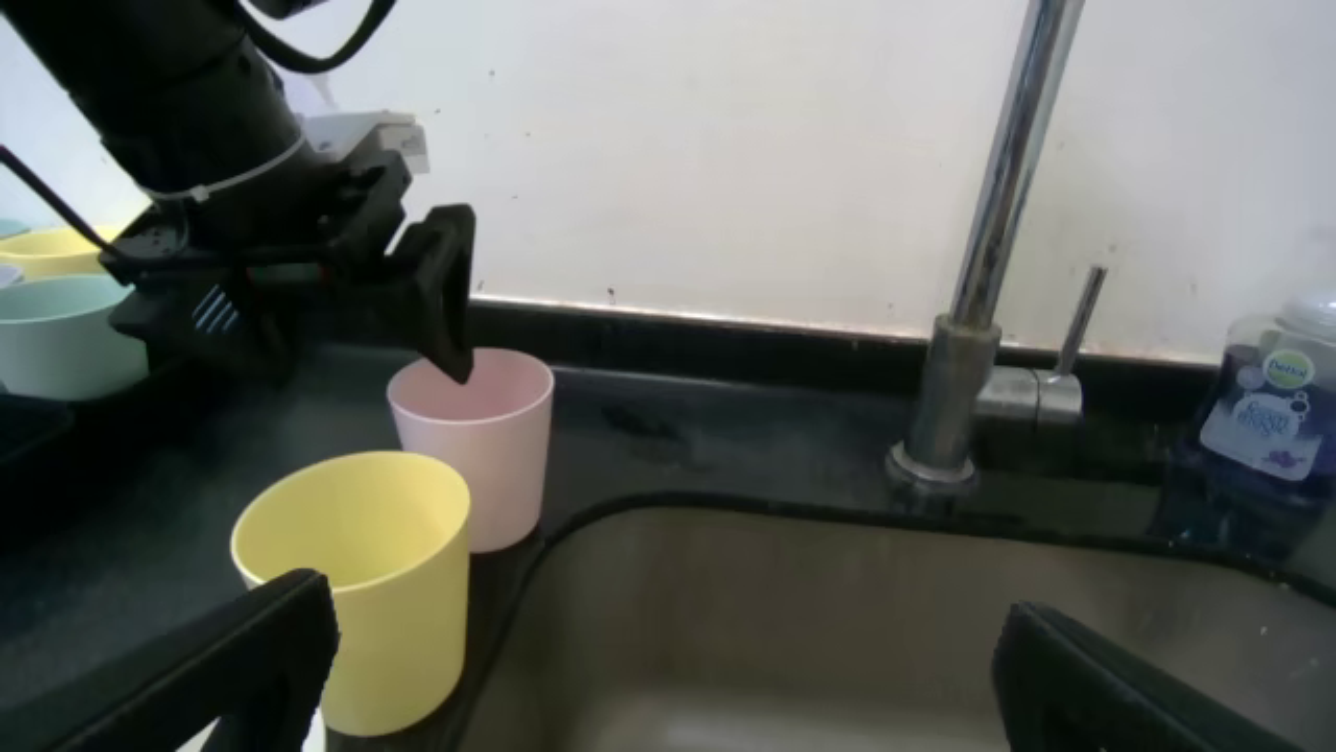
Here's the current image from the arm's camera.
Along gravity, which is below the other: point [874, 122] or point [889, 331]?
point [889, 331]
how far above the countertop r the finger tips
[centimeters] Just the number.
16.6
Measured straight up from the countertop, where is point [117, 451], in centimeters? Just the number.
1.6
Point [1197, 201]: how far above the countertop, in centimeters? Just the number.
15.3
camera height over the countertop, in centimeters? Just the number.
24.2
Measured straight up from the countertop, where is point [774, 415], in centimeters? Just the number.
0.0
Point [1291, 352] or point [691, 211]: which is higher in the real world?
point [691, 211]
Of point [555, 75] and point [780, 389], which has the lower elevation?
point [780, 389]
